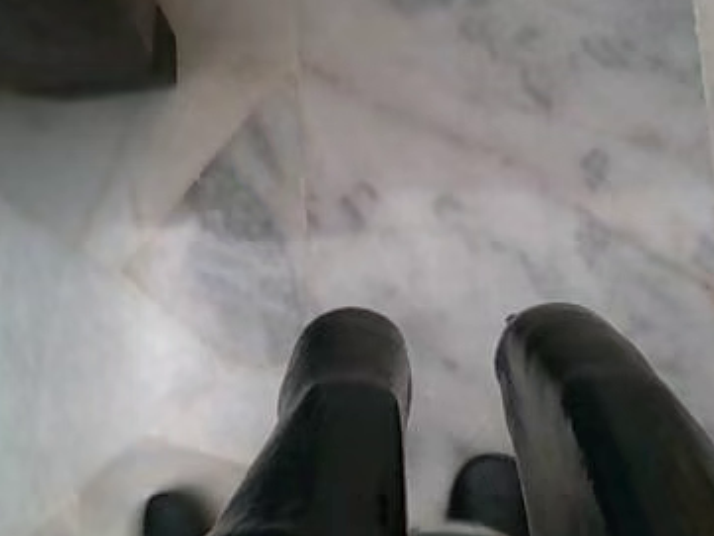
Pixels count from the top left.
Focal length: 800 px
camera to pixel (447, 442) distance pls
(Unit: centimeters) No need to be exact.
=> about 61cm
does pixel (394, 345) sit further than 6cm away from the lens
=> yep
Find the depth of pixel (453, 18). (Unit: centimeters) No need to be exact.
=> about 64cm
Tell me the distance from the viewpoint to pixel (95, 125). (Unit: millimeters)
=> about 709mm
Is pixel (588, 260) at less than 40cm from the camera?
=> nope
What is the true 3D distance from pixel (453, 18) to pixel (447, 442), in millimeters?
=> about 336mm
